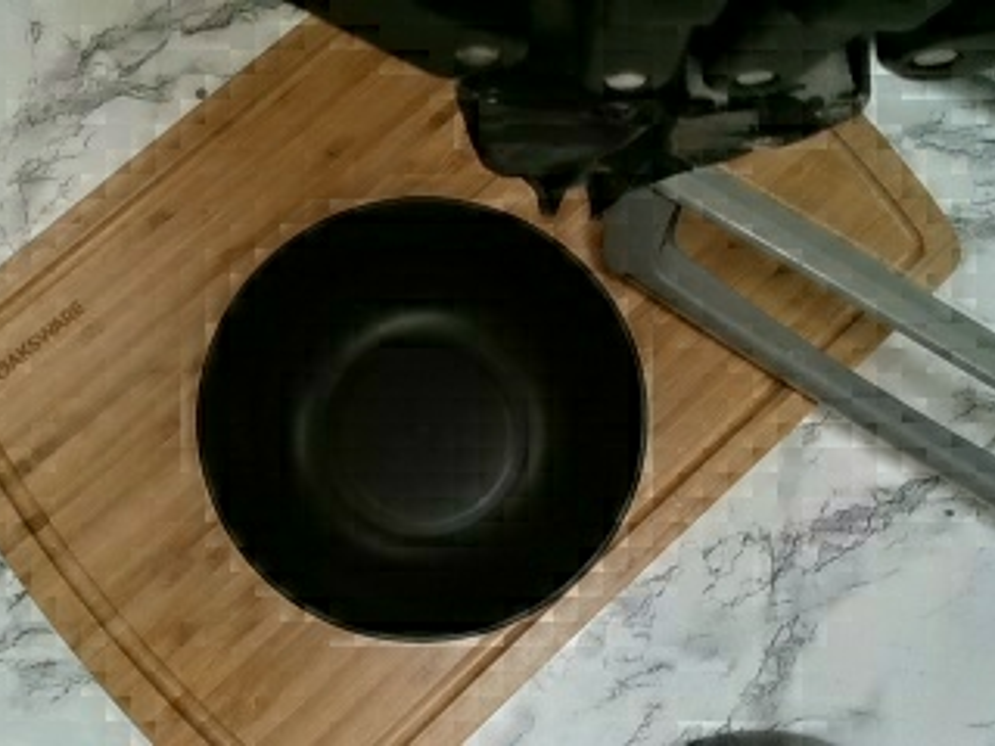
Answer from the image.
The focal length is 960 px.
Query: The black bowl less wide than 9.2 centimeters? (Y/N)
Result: N
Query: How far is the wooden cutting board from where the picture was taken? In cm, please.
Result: ~43.5 centimeters
